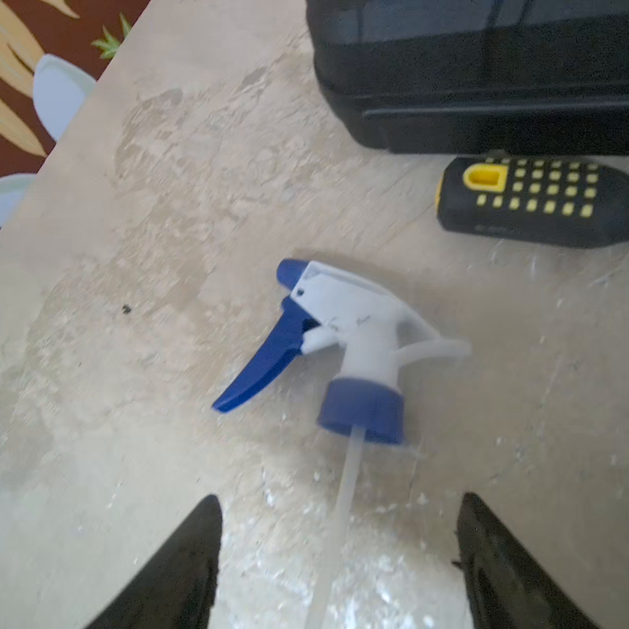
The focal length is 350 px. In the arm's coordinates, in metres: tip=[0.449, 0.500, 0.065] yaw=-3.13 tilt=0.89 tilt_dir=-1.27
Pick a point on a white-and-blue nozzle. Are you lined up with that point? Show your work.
White-and-blue nozzle: pixel (353, 326)
Spot straight below the gripper: (377, 500)
Error right in the image ≈ -0.003 m
Error up in the image ≈ 0.060 m
Image right, in the arm's axes = (cos(yaw), sin(yaw)) = (cos(-3.13), sin(-3.13)) = (-1.000, -0.012)
Image up, in the arm's axes = (-sin(yaw), cos(yaw)) = (0.012, -1.000)
Move = error right × image right + error up × image up = -0.003 × (-1.000, -0.012) + 0.060 × (0.012, -1.000) = (0.004, -0.060) m
Target = tip + move = (0.449, 0.500) + (0.004, -0.060) = (0.453, 0.440) m
Distance to move = √(0.004² + (-0.060)²) = 0.060 m
Lined up (within 0.02 m)? 0.060 ≥ 0.02, so no
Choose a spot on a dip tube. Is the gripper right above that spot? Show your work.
Dip tube: pixel (345, 491)
Spot straight below the gripper: (377, 500)
Error right in the image ≈ -0.013 m
Error up in the image ≈ 0.002 m
Image right, in the arm's axes = (cos(yaw), sin(yaw)) = (cos(-3.13), sin(-3.13)) = (-1.000, -0.012)
Image up, in the arm's axes = (-sin(yaw), cos(yaw)) = (0.012, -1.000)
Move = error right × image right + error up × image up = -0.013 × (-1.000, -0.012) + 0.002 × (0.012, -1.000) = (0.013, -0.002) m
Target = tip + move = (0.449, 0.500) + (0.013, -0.002) = (0.462, 0.498) m
Distance to move = √(0.013² + (-0.002)²) = 0.013 m
Lined up (within 0.02 m)? 0.013 < 0.02, so yes
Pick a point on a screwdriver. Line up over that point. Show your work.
Screwdriver: pixel (586, 200)
Spot straight below the gripper: (377, 500)
Error right in the image ≈ 0.081 m
Error up in the image ≈ 0.089 m
Image right, in the arm's axes = (cos(yaw), sin(yaw)) = (cos(-3.13), sin(-3.13)) = (-1.000, -0.012)
Image up, in the arm's axes = (-sin(yaw), cos(yaw)) = (0.012, -1.000)
Move = error right × image right + error up × image up = 0.081 × (-1.000, -0.012) + 0.089 × (0.012, -1.000) = (-0.080, -0.090) m
Target = tip + move = (0.449, 0.500) + (-0.080, -0.090) = (0.369, 0.410) m
Distance to move = √((-0.080)² + (-0.090)²) = 0.120 m
Lined up before the move (within 0.02 m)? 0.120 ≥ 0.02, so no
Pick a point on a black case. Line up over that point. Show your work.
Black case: pixel (570, 72)
Spot straight below the gripper: (377, 500)
Error right in the image ≈ 0.077 m
Error up in the image ≈ 0.117 m
Image right, in the arm's axes = (cos(yaw), sin(yaw)) = (cos(-3.13), sin(-3.13)) = (-1.000, -0.012)
Image up, in the arm's axes = (-sin(yaw), cos(yaw)) = (0.012, -1.000)
Move = error right × image right + error up × image up = 0.077 × (-1.000, -0.012) + 0.117 × (0.012, -1.000) = (-0.076, -0.118) m
Target = tip + move = (0.449, 0.500) + (-0.076, -0.118) = (0.373, 0.382) m
Distance to move = √((-0.076)² + (-0.118)²) = 0.140 m
Lined up before the move (within 0.02 m)? 0.140 ≥ 0.02, so no
